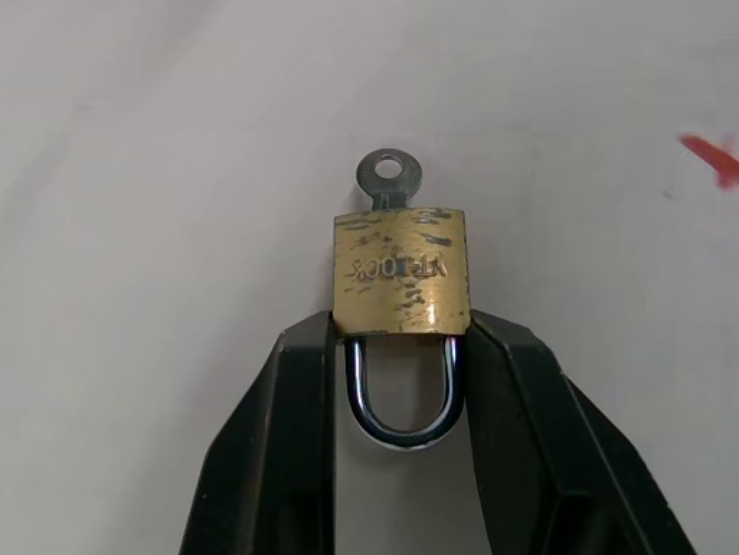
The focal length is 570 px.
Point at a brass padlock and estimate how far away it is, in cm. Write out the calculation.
Pixel: (399, 255)
Endpoints: (335, 298), (469, 300)
Size in pixels = sqrt((469 - 335)^2 + (300 - 298)^2) = 134 px
Actual size ≈ 2.3 cm
Distance from the camera = focal length * actual size / size in pixels = 570 * 2.3 / 134 = 9.8 cm
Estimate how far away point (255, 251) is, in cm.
11.5
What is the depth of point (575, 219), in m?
0.11
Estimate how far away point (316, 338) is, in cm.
8.3
